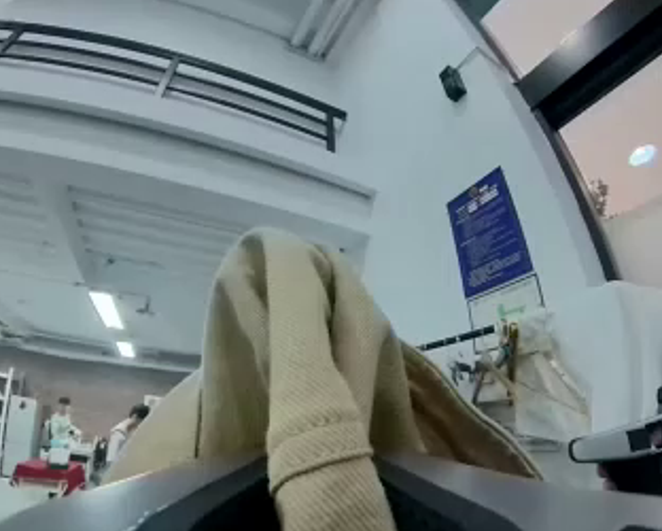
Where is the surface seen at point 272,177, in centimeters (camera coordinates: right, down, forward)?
(-32.5, -50.0, 176.0)

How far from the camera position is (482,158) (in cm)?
126.9

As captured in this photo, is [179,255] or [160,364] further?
[160,364]

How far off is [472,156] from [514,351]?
880 mm

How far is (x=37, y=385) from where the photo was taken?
381.7 cm

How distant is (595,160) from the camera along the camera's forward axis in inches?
44.00

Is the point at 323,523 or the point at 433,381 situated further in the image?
the point at 433,381

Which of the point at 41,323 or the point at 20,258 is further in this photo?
the point at 41,323

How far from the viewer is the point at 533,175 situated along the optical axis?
104.4 cm

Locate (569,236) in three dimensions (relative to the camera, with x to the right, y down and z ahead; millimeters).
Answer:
(751, -98, 889)

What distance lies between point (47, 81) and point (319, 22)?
8.550 feet

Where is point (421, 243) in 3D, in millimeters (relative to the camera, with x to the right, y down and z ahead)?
(435, -109, 1522)

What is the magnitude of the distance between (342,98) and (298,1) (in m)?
1.182

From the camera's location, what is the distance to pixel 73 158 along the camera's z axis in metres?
1.222

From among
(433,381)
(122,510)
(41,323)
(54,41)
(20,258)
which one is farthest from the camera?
(41,323)

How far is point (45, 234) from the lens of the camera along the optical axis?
6.942ft

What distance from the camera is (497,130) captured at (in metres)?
1.220

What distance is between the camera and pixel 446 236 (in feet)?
4.512

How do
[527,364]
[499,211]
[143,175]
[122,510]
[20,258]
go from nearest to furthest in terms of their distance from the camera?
[122,510], [527,364], [499,211], [143,175], [20,258]

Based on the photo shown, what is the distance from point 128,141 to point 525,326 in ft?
6.051

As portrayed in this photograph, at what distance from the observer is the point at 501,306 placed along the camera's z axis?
1.058 m

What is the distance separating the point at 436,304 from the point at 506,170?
0.614 metres

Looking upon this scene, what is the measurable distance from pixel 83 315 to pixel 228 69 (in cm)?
373.4
